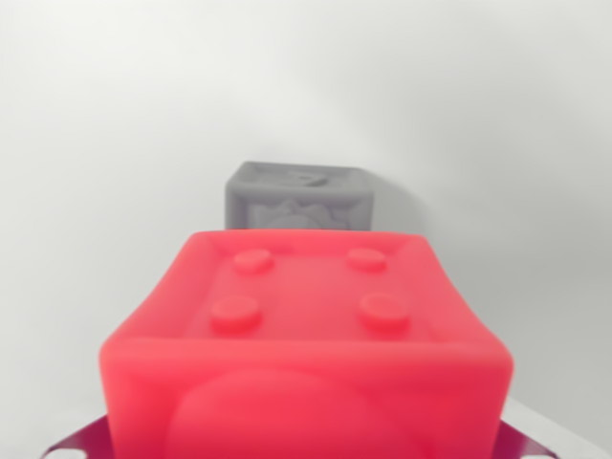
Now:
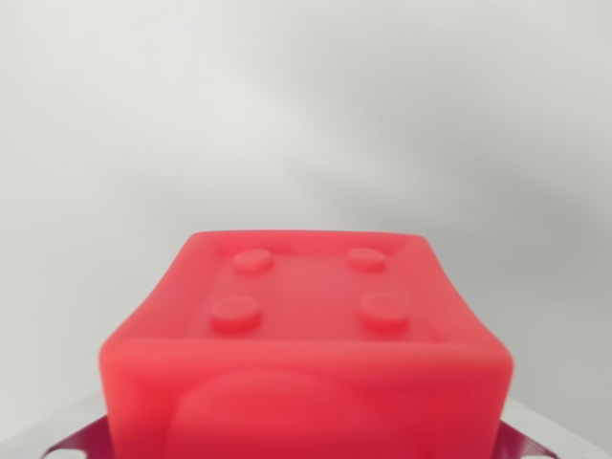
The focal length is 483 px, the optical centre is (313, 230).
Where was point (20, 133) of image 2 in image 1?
out of view
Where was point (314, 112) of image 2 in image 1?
out of view
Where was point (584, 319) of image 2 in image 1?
hidden
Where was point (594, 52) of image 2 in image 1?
[127, 76]
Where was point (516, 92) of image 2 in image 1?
[59, 105]
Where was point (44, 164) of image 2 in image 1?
out of view
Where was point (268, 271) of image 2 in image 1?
moved
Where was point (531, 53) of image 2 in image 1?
[67, 69]
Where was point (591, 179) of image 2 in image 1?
[141, 196]
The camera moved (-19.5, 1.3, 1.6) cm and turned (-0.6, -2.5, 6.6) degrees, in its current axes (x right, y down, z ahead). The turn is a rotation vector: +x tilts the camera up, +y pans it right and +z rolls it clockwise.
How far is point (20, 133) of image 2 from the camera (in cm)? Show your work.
In image 1: out of view, so can't triangulate
Depth: about 21.2 cm
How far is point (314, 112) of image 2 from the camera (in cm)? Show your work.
In image 1: out of view, so can't triangulate
Depth: about 20.9 cm
